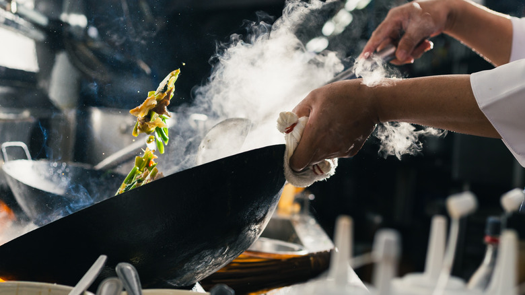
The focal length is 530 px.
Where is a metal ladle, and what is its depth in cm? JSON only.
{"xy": [241, 126], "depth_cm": 80.0}
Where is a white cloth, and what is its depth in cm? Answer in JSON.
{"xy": [291, 143], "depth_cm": 65.4}
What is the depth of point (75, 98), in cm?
109.2
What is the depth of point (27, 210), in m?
0.88
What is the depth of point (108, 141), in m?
1.08
